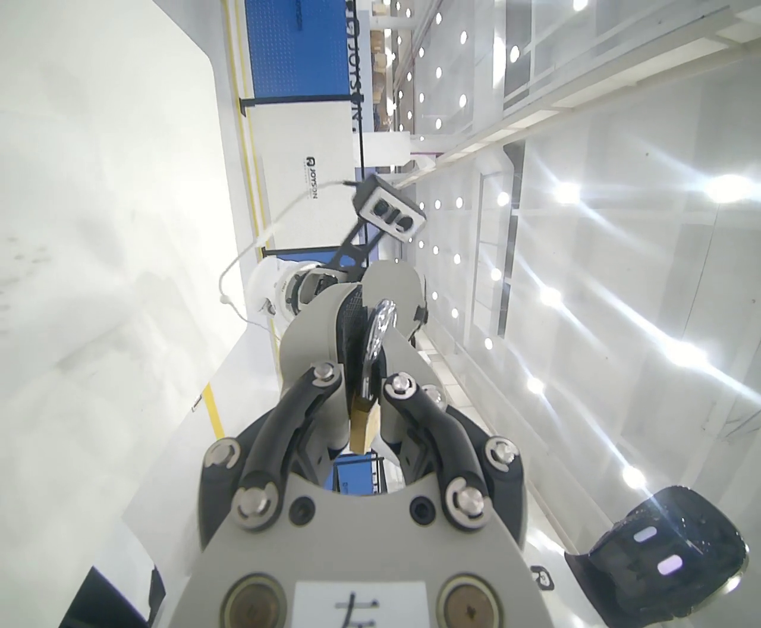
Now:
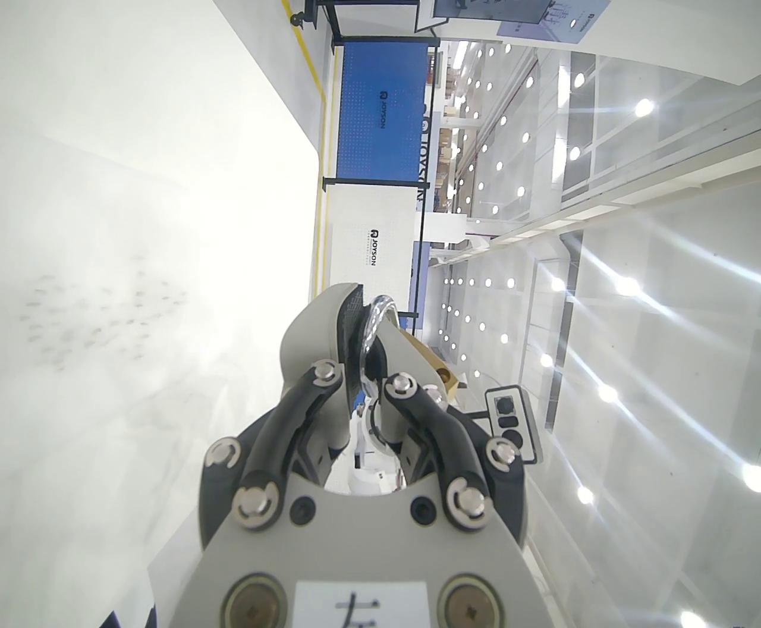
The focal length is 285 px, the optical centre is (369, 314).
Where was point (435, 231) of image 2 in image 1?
[378, 153]
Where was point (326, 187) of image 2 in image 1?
[245, 110]
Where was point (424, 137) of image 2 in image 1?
[352, 41]
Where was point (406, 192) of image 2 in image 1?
[339, 110]
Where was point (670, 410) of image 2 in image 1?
[605, 304]
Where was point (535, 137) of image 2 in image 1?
[473, 37]
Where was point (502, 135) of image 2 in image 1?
[438, 36]
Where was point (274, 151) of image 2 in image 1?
[142, 57]
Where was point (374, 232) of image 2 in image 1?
[310, 159]
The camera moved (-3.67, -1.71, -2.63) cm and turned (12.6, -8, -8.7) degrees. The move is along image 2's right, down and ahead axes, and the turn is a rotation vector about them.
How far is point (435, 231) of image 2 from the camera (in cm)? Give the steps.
In image 1: (378, 153)
Lens distortion: small
Corrected for the turn = (378, 153) rotated by (-12.6, 8, 8.7) degrees = (434, 231)
Parallax in x = 434 − 435 = -1 px, too small to triangulate
Depth ≈ 1045.4 cm
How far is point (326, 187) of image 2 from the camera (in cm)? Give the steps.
In image 1: (245, 110)
Lens distortion: too large to triangulate
Depth ≈ 310.6 cm
